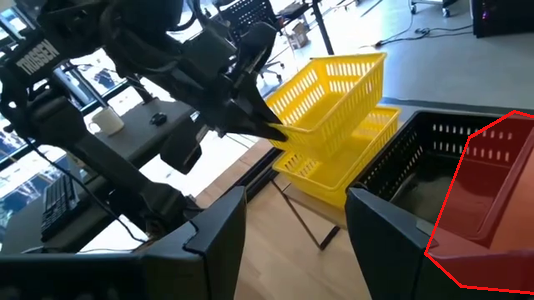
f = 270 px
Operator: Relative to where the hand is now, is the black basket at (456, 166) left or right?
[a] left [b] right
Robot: [b]
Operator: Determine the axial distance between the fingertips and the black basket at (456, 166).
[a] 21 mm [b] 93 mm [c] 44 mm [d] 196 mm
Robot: [d]
